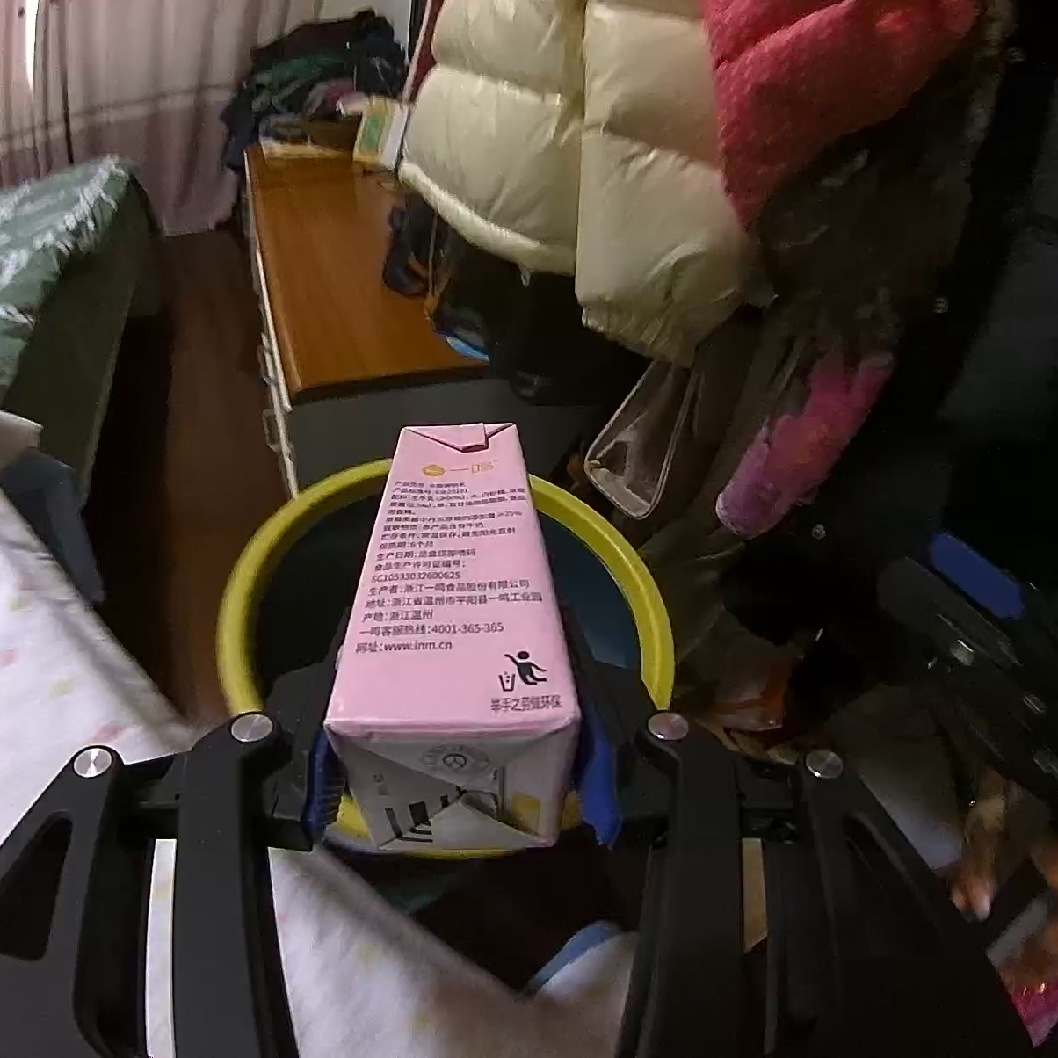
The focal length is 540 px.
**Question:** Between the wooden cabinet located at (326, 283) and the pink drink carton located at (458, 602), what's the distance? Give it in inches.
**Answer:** Looks like 30.9 in.

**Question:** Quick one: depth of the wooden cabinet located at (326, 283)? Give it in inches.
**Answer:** It's 30.7 in away.

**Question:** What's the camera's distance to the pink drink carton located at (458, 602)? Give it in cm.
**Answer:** About 10.4 cm.

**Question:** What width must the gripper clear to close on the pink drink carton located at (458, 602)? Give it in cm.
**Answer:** Best guess: 4.0 cm.

